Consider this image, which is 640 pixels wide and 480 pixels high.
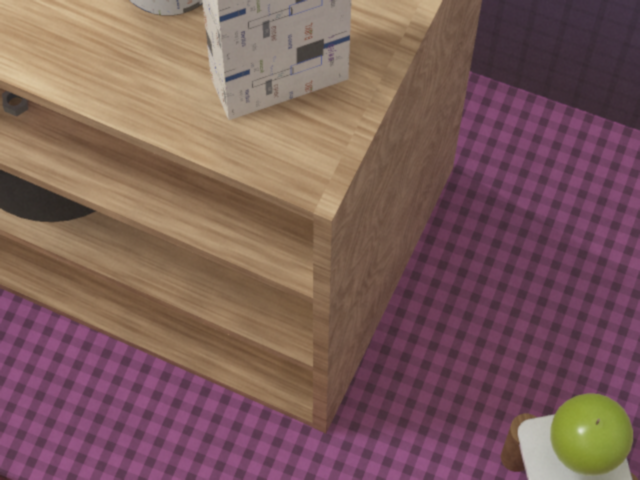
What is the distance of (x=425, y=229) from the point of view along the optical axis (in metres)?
1.744

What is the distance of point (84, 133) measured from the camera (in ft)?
4.623

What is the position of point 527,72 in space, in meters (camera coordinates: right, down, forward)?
(0.264, -0.213, 2.251)

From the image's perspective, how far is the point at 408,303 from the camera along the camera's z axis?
67.46 inches

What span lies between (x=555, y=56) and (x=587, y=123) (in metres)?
0.415

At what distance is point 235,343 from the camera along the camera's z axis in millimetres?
1682

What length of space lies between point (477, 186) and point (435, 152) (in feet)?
0.606

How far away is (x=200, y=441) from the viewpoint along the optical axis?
1.658m

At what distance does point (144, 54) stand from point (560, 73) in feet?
3.477

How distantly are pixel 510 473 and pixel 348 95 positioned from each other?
0.539 metres

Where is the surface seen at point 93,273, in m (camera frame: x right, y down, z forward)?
(-0.198, 0.029, 1.545)

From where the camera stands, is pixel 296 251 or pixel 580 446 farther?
pixel 580 446

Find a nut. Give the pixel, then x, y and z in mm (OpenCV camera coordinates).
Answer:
(16,108), at (-241, -104, 1406)

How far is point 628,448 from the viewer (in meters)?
1.517

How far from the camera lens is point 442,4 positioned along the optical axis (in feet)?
4.202

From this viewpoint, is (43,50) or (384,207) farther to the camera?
(384,207)

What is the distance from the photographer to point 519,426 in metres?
1.573

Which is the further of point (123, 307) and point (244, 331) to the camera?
point (123, 307)
